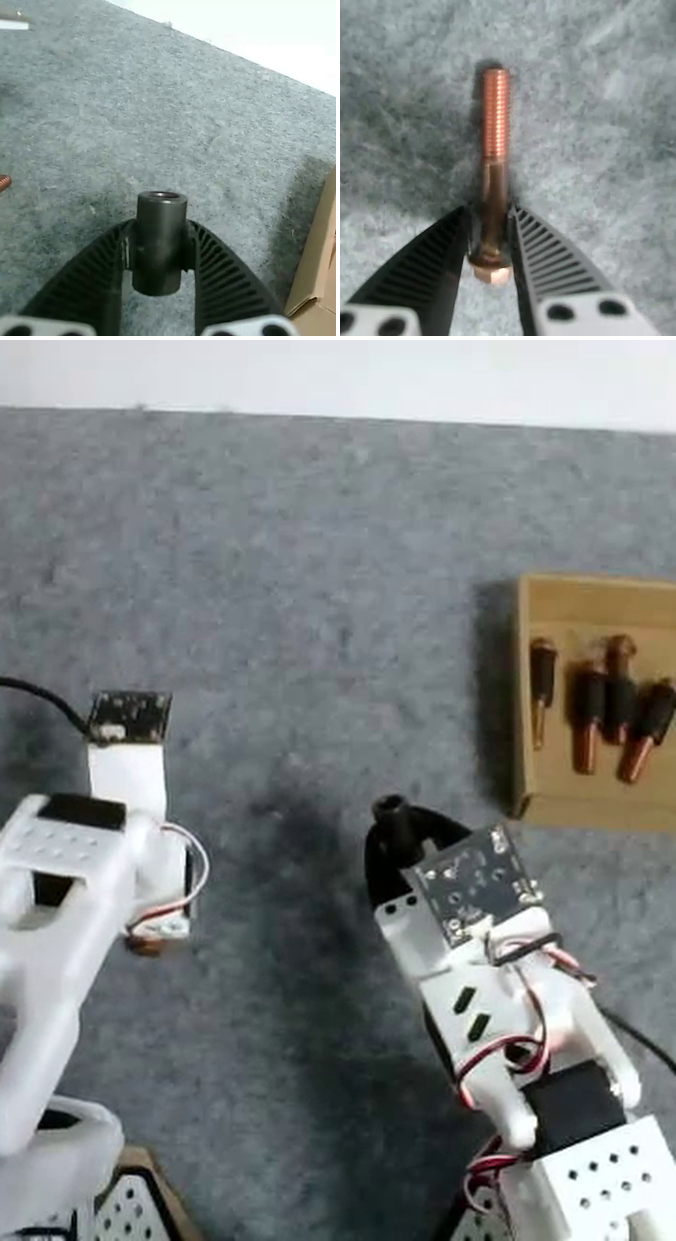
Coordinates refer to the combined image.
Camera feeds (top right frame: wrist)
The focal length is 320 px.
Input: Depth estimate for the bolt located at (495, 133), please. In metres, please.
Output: Close to 0.099 m.
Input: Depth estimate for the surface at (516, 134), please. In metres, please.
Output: Close to 0.102 m.
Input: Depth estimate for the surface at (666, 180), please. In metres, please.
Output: Close to 0.109 m.
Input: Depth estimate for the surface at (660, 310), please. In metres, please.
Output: Close to 0.133 m.
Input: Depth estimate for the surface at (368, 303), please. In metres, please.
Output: Close to 0.076 m.
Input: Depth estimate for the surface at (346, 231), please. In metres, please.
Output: Close to 0.115 m.
